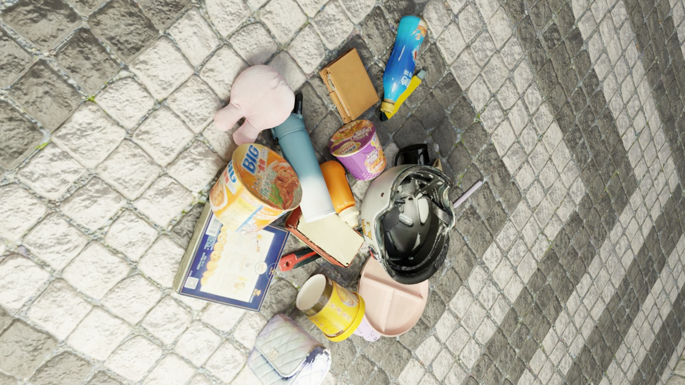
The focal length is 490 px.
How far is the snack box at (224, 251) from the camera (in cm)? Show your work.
Edge pixels: (209, 203), (176, 291)
Real span across the view ≈ 18.7 cm
Span in the image = √((209 - 176)² + (291 - 203)²) = 94 px
Depth = focal length · real span / span in the image = 490 · 18.7 / 94 = 97.5 cm
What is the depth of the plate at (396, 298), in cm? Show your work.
Edge pixels: (358, 283), (423, 310)
Real span across the view ≈ 17.5 cm
Span in the image = √((423 - 358)² + (310 - 283)²) = 70 px
Depth = focal length · real span / span in the image = 490 · 17.5 / 70 = 122.5 cm
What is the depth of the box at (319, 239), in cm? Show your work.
Edge pixels: (294, 209), (354, 257)
Real span across the view ≈ 16.6 cm
Span in the image = √((354 - 294)² + (257 - 209)²) = 77 px
Depth = focal length · real span / span in the image = 490 · 16.6 / 77 = 105.6 cm
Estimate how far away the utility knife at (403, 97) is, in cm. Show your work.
Edge pixels: (425, 71), (381, 119)
Real span across the view ≈ 15.6 cm
Span in the image = √((425 - 381)² + (119 - 71)²) = 65 px
Depth = focal length · real span / span in the image = 490 · 15.6 / 65 = 117.6 cm
